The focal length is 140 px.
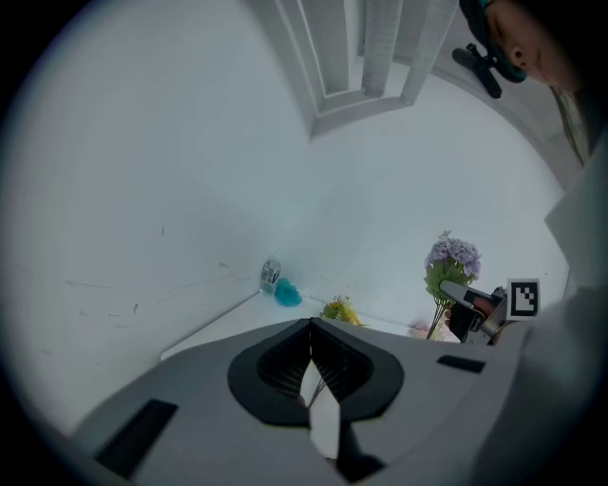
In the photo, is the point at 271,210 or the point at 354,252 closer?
the point at 271,210

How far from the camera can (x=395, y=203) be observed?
601mm

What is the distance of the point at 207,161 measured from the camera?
0.239m

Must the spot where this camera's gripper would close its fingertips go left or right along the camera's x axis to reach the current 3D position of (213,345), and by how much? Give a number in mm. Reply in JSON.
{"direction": "left", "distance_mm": 62}

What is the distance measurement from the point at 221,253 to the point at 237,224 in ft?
0.308

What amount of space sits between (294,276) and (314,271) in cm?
11.4

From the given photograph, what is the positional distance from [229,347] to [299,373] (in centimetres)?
5.9

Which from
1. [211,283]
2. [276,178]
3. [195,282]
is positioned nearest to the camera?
[195,282]

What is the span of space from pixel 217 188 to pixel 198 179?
5.4 cm

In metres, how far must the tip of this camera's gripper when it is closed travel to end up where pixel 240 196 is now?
0.374

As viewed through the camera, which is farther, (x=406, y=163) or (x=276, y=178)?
(x=406, y=163)

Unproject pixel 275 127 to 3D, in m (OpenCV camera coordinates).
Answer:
(-0.105, -0.388, 0.391)

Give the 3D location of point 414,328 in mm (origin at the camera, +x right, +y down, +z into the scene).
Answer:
(565, 443, 585)

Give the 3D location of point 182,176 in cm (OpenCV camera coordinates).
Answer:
(-22.8, -12.7, 20.1)

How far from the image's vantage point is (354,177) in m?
0.638

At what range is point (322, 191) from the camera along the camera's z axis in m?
0.678

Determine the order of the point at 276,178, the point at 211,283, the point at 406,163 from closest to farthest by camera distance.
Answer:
the point at 211,283 → the point at 276,178 → the point at 406,163

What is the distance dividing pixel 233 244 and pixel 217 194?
157mm

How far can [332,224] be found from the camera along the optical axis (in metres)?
0.676

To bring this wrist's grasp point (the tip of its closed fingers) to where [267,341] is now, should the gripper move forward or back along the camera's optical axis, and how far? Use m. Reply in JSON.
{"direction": "back", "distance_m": 0.037}

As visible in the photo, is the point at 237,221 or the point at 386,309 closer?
the point at 237,221

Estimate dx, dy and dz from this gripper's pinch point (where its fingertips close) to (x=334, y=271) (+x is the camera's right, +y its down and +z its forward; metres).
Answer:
(0.128, 0.075, 0.576)

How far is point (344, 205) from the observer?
0.659 meters

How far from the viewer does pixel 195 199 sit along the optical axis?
243 millimetres

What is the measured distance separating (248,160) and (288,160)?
24.6 cm

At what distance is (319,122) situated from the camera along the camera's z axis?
65.6cm

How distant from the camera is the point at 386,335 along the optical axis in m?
0.075
